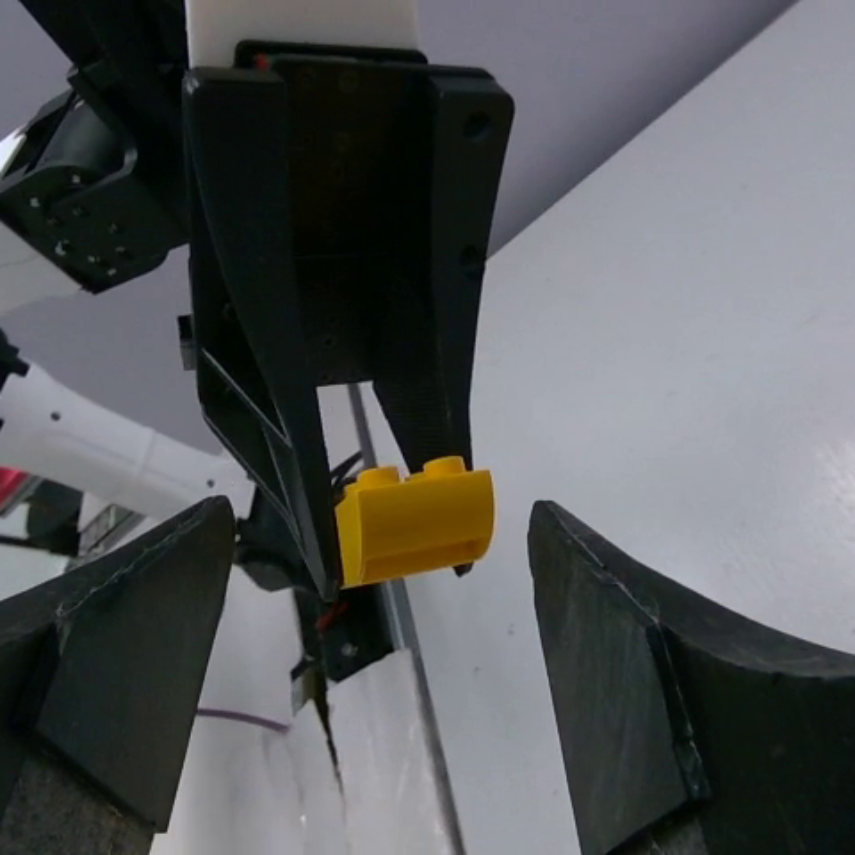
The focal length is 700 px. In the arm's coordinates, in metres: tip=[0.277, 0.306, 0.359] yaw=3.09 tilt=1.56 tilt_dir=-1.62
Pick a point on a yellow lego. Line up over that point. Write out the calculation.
Yellow lego: at (417, 522)
Where the gripper would land: (385, 514)
Gap right in the image ≈ 0.003 m
Gap up in the image ≈ 0.001 m
Image right, in the arm's axes = (cos(yaw), sin(yaw)) = (cos(3.09), sin(3.09)) = (-0.999, 0.052)
Image up, in the arm's axes = (-sin(yaw), cos(yaw)) = (-0.052, -0.999)
Move = gap right · image right + gap up · image up = 0.003 · (-0.999, 0.052) + 0.001 · (-0.052, -0.999) = (-0.003, -0.001) m
Goal = tip + move = (0.277, 0.306) + (-0.003, -0.001) = (0.274, 0.305) m
Length of the move = √((-0.003)² + (-0.001)²) = 0.003 m
Already lined up (within 0.02 m)? 0.003 < 0.02, so yes
